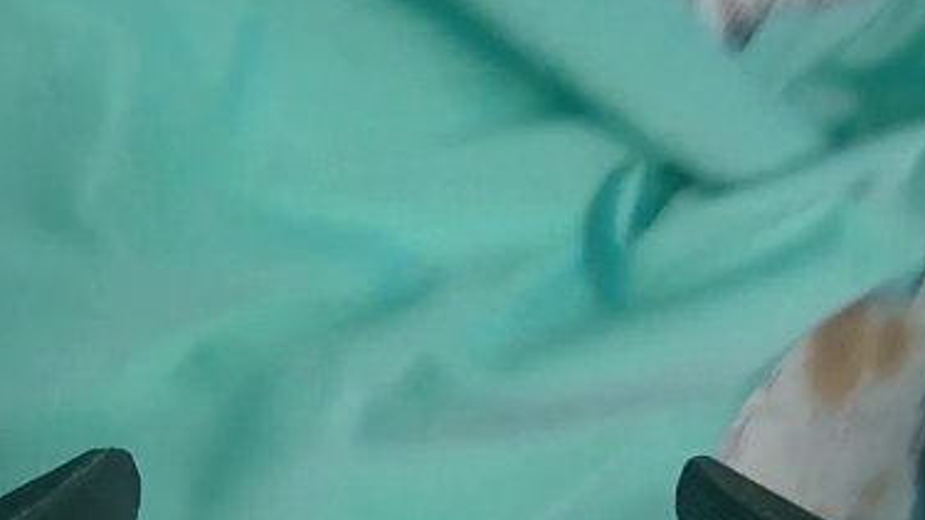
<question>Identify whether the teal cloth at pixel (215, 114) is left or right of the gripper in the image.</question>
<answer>left</answer>
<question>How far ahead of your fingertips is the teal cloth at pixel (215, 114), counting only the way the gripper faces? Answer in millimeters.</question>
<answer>114</answer>
